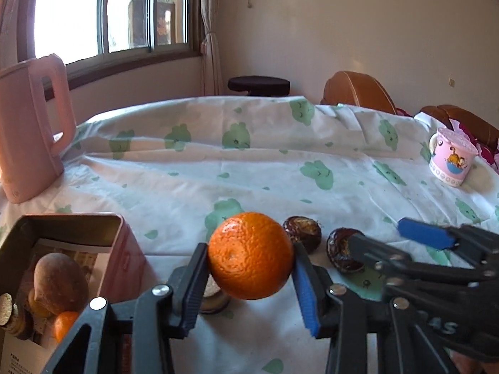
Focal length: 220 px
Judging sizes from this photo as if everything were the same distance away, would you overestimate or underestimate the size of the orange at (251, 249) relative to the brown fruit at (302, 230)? overestimate
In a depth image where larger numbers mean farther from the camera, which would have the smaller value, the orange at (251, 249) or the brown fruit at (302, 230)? the orange
